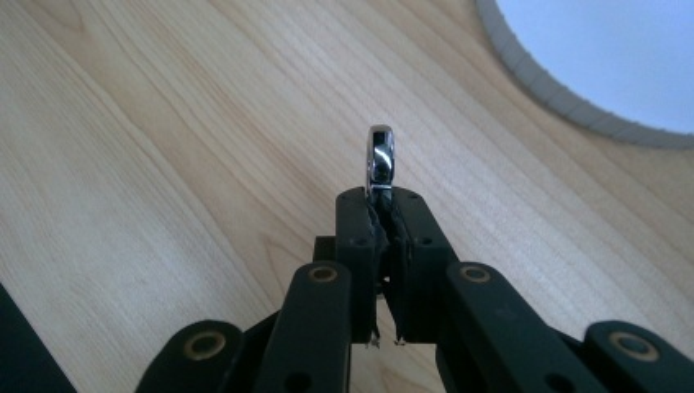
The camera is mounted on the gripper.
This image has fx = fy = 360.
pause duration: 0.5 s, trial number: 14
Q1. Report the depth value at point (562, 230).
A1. 14.9 cm or so.

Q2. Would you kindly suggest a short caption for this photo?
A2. Robot gripper above a wooden surface

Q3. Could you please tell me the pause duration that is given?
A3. The pause duration is 0.5 s.

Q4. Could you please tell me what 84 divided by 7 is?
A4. 84 divided by 7 is 12.

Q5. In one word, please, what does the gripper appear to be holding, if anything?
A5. Ring

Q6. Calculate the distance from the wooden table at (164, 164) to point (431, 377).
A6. I get 14.7 cm.

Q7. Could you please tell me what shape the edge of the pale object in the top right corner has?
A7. Its edge is curved, like part of a circle.

